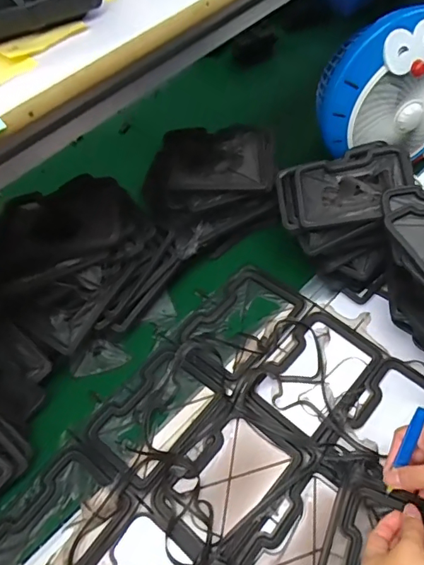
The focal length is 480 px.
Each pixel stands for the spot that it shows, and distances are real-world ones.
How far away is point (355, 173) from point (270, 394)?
11.83 inches

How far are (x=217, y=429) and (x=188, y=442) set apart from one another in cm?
3.7

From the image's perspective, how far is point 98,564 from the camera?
0.525 meters

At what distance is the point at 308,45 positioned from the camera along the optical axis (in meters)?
1.083

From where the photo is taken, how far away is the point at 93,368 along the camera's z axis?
643 mm

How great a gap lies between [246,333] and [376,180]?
0.262m

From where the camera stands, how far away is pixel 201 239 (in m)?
0.659

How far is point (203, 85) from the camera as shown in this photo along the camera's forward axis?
39.01 inches

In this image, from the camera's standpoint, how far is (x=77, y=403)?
625mm

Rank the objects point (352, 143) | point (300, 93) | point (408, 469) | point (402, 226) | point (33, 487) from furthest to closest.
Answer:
point (300, 93)
point (352, 143)
point (33, 487)
point (402, 226)
point (408, 469)

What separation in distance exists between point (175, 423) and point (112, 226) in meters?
0.247

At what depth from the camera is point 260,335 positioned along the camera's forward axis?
2.027 ft

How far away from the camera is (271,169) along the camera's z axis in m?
0.666

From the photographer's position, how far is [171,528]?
525mm

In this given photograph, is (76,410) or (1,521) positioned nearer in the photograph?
(1,521)

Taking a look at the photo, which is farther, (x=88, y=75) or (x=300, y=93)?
(x=300, y=93)

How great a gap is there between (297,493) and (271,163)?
0.427 metres

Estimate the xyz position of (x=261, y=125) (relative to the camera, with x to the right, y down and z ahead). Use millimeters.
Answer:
(113, -351, 1052)

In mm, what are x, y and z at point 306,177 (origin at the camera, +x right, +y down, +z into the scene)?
(127, -139, 620)

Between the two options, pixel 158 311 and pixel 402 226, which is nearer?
pixel 402 226

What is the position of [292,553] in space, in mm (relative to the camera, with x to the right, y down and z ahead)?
(86, 285, 498)

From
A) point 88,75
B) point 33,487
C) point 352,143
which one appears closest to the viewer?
point 88,75

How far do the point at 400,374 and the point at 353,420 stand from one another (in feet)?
0.281
